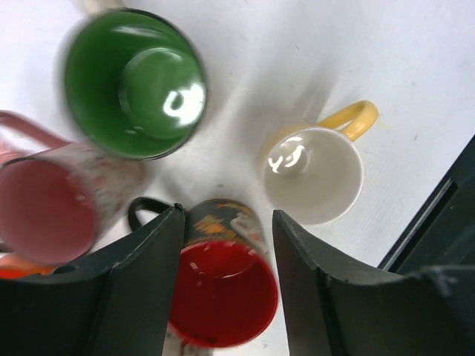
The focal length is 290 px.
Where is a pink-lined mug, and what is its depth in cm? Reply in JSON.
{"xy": [63, 193], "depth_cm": 21.9}
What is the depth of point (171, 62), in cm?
28.1
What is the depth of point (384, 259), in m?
0.357
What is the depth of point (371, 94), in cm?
30.6
